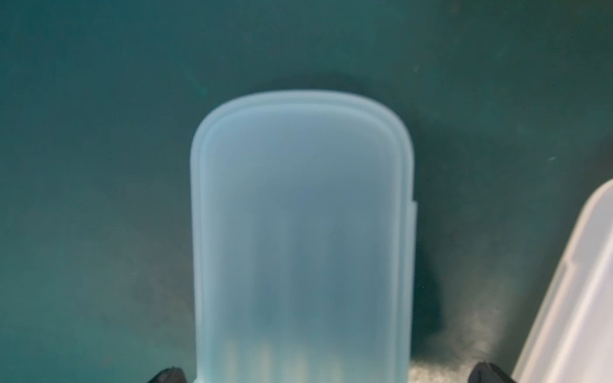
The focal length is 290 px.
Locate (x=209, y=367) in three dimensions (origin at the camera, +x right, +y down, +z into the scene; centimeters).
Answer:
(-3.9, 6.7, 12.2)

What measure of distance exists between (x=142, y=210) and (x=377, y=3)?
0.115m

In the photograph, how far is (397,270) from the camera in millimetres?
106

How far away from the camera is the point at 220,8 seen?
0.110 meters

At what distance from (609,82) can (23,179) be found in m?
0.222

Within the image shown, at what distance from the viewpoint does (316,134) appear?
0.104 metres

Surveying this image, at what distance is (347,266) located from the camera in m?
0.108

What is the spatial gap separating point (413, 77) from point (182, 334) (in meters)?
0.130

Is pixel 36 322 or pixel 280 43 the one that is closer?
pixel 280 43

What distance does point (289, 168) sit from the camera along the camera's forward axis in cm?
10.7

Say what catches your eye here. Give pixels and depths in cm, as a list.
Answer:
- blue case [302, 238]: 10.9 cm

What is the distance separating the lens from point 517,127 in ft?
0.309

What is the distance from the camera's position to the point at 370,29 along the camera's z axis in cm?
10.1

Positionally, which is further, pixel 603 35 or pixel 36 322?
pixel 36 322

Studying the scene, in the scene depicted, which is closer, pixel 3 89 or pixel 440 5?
pixel 440 5

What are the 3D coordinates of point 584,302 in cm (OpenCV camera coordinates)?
(9.3, 3.5, 8.9)

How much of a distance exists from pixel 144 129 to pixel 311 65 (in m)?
0.069

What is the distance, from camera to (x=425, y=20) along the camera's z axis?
0.097m
